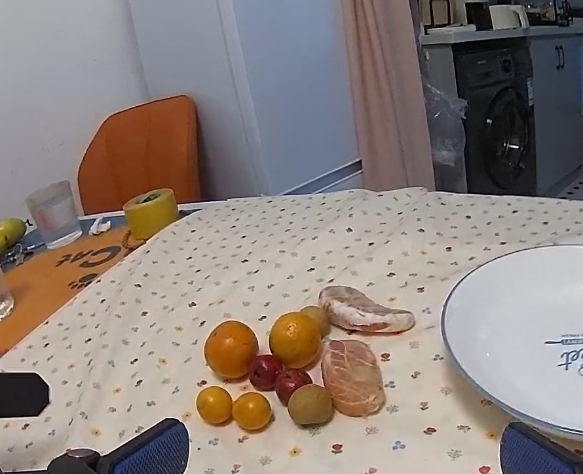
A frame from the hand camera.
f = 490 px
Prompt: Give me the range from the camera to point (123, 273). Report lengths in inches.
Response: About 22 in.

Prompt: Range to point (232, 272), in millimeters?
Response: About 516 mm.

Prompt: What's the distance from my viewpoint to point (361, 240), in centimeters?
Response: About 53 cm.

